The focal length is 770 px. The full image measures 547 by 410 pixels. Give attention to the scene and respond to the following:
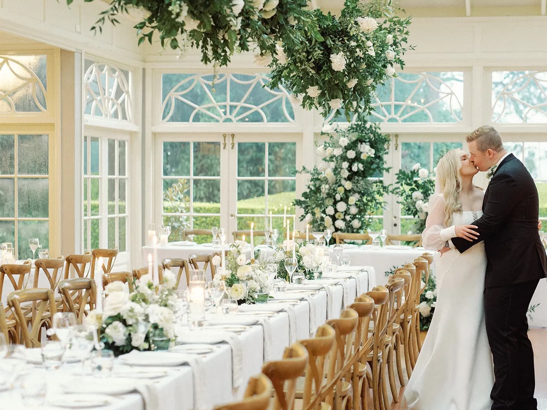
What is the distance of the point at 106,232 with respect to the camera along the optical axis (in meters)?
10.5

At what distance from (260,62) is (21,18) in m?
4.32

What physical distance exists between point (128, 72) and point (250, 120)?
191 cm

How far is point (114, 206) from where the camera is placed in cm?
1078

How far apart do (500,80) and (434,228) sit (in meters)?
6.53

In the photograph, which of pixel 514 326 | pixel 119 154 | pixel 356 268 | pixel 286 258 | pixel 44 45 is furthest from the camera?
pixel 119 154

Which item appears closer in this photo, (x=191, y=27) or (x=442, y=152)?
(x=191, y=27)

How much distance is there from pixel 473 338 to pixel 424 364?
418 mm

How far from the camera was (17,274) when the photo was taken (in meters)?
6.25

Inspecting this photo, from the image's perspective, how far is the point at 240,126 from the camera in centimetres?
1131

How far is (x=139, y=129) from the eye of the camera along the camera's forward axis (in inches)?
448

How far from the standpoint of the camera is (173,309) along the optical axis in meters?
3.49

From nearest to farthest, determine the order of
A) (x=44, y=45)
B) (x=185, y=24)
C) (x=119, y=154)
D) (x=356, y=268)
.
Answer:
(x=185, y=24)
(x=356, y=268)
(x=44, y=45)
(x=119, y=154)

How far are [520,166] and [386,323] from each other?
4.53 ft

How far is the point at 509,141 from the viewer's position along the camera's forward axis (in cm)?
1086

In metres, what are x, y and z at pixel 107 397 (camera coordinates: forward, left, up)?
(2.60, 0.56, -0.65)

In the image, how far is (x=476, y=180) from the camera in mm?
10616

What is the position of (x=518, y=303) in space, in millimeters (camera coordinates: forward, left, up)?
(4803, -1541, -619)

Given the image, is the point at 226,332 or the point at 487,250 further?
the point at 487,250

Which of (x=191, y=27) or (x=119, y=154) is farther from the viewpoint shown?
(x=119, y=154)

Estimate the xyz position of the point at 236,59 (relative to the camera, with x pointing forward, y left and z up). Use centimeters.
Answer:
(1118, 53, 211)

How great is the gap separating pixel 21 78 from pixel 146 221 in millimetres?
2969

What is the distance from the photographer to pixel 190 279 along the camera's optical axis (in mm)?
4169
